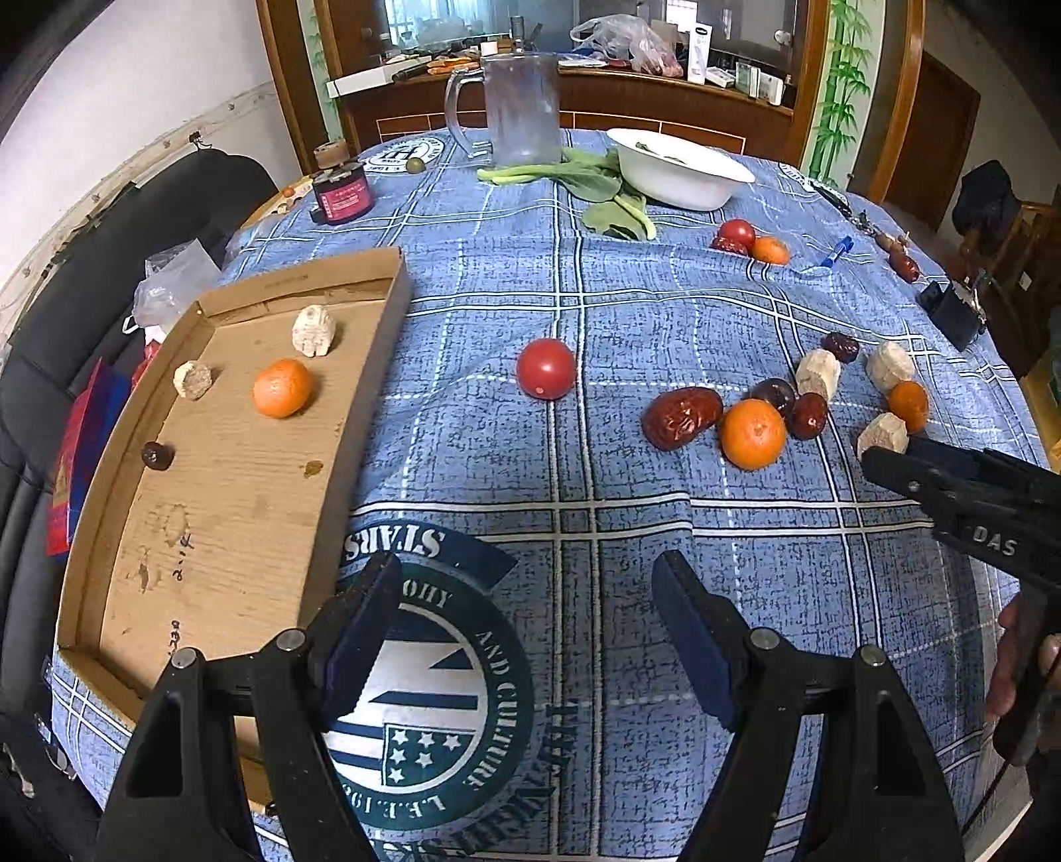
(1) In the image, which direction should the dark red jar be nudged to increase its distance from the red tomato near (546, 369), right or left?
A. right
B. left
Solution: B
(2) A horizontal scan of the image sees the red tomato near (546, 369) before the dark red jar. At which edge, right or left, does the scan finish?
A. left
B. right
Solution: A
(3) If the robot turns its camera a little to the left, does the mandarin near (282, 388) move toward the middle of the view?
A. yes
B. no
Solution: A
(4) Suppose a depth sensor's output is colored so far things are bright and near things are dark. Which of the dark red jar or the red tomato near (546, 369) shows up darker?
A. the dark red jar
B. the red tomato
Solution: B
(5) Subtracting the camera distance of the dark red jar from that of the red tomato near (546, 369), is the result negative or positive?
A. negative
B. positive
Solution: A
